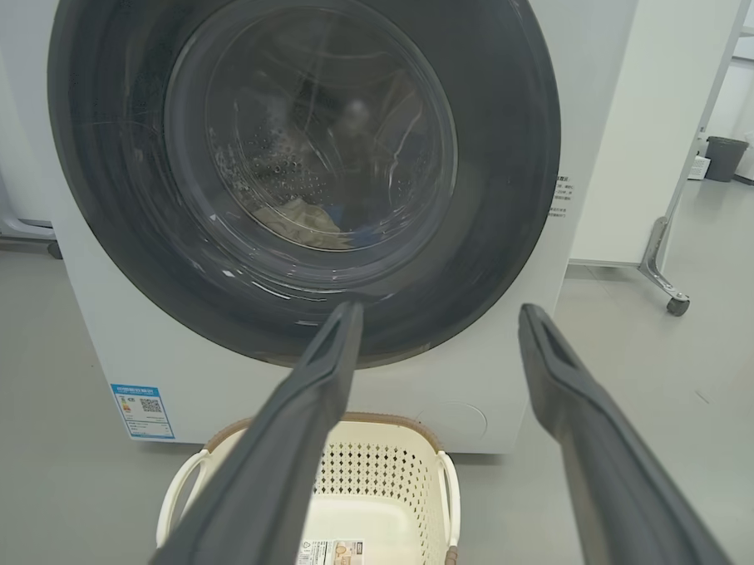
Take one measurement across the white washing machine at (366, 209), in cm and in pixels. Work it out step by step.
Real size ≈ 58.2 cm
Edge pixels: (51, 209), (579, 209)
Size in pixels = 579 - 51 = 528 px
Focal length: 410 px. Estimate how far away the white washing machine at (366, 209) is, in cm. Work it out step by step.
Distance = focal length * real size / size in pixels = 410 * 58.2 / 528 = 45.2 cm
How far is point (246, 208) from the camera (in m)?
0.50
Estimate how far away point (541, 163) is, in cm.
39.1
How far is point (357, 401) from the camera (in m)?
0.58
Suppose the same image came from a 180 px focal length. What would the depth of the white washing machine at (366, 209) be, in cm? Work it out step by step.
Distance = focal length * real size / size in pixels = 180 * 58.2 / 528 = 19.8 cm
